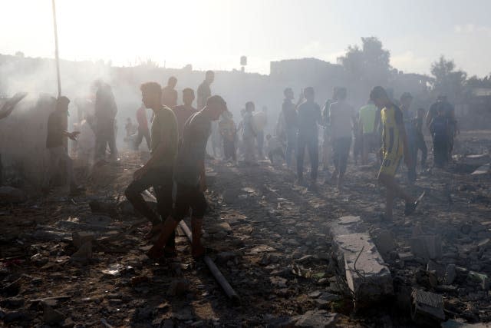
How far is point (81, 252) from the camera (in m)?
4.531
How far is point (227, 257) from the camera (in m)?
4.527
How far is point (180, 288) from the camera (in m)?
3.686
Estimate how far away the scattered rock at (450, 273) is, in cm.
383.8
